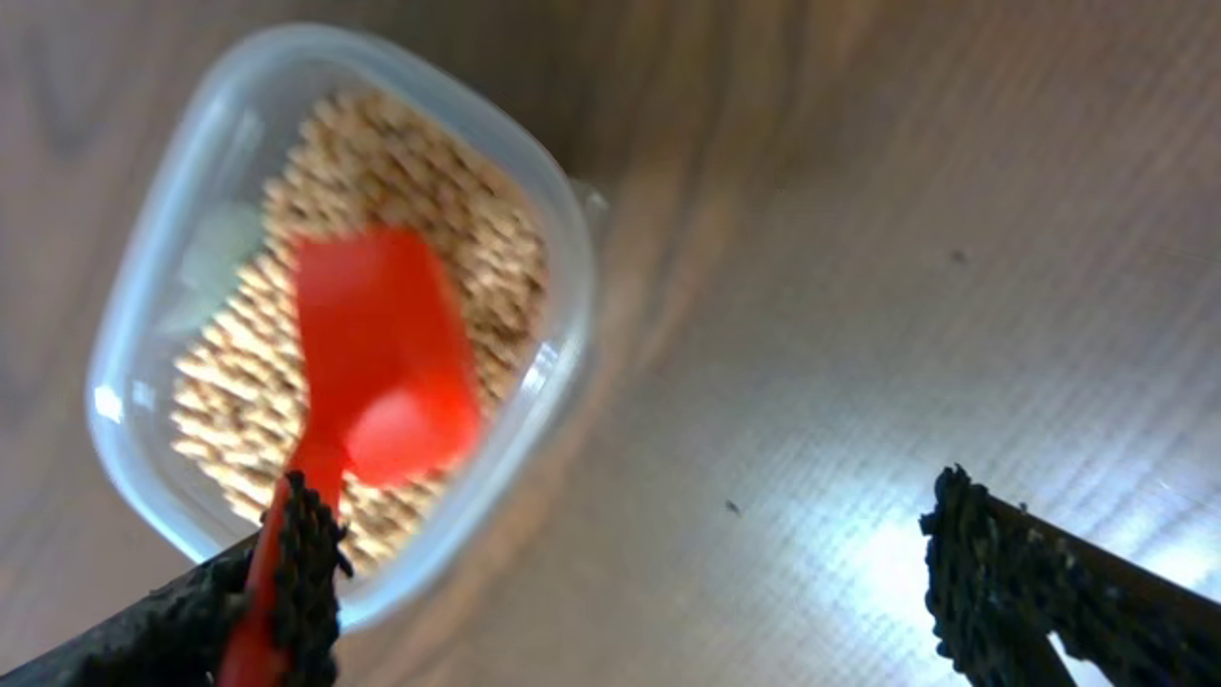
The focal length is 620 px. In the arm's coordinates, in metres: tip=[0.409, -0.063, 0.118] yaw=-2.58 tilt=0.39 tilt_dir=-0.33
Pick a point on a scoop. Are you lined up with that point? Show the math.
Scoop: pixel (392, 426)
Spot straight below the gripper: (697, 395)
Offset right in the image ~ -0.067 m
Offset up in the image ~ 0.004 m
Image right, in the arm's axes = (cos(yaw), sin(yaw)) = (cos(-2.58), sin(-2.58)) = (-0.846, -0.533)
Image up, in the arm's axes = (-sin(yaw), cos(yaw)) = (0.533, -0.846)
Move = offset right * image right + offset up * image up = -0.067 * (-0.846, -0.533) + 0.004 * (0.533, -0.846) = (0.059, 0.032) m
Goal = tip + move = (0.409, -0.063) + (0.059, 0.032) = (0.468, -0.031) m
Length of the move = sqrt(0.059**2 + 0.032**2) = 0.067 m
Lined up (within 0.02 m)? 0.067 >= 0.02, so no
